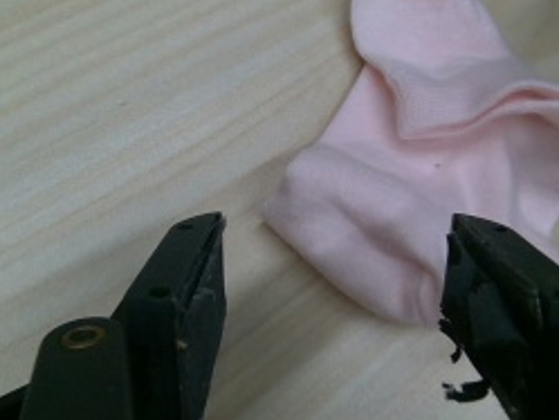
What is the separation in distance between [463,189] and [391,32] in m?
0.058

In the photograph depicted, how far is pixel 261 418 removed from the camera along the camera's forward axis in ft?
0.391

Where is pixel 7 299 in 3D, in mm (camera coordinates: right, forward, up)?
(-64, 116, -21)

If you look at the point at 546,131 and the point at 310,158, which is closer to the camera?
the point at 310,158

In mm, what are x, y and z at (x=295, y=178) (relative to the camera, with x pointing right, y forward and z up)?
(4, 126, 8)

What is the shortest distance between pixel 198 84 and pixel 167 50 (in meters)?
0.014

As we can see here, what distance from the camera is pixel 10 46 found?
134 millimetres

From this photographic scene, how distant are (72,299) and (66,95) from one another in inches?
2.17

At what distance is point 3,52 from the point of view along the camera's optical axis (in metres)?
0.133

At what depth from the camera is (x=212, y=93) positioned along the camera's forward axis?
0.142 metres

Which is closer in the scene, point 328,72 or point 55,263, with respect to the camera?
point 55,263

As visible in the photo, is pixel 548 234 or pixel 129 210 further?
pixel 548 234

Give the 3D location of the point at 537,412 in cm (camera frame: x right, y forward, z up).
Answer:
(3.5, 6.4, -2.8)

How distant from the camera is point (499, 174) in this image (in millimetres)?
143

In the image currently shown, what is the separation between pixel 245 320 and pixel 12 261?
0.192 feet

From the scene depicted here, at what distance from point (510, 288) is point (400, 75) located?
0.095 metres

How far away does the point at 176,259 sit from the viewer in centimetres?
7.7

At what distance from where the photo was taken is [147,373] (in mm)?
65

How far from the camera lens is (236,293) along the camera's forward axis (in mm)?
127

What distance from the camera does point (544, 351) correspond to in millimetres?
64
